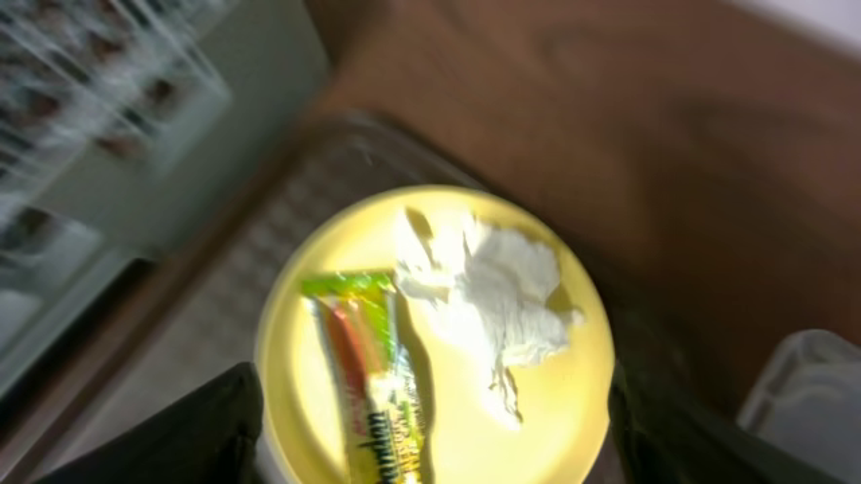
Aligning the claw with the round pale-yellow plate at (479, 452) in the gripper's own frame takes three centimetres right and thirteen centimetres down.
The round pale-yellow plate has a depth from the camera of twenty-three centimetres.
